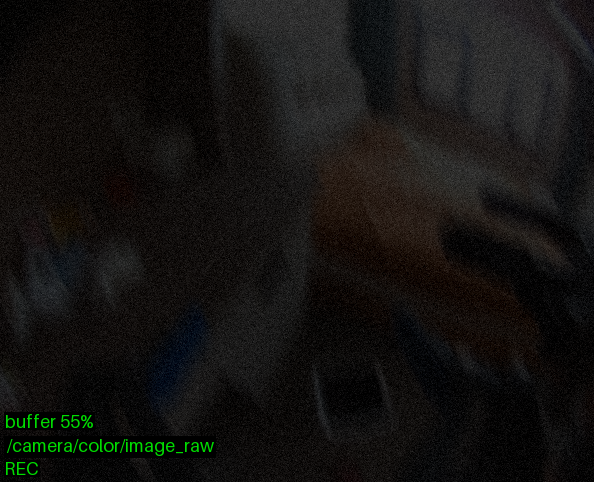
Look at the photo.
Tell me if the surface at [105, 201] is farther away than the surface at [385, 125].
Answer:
No.
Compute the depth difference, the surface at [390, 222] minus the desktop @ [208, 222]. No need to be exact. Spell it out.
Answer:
Forty-five centimetres.
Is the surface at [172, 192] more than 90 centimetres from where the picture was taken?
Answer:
No.
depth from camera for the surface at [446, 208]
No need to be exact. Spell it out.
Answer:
Eighty-three centimetres.
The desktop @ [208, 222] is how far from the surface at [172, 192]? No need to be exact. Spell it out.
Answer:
Thirteen centimetres.
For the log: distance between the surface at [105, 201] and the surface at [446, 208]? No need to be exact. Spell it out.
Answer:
One hundred thirteen centimetres.
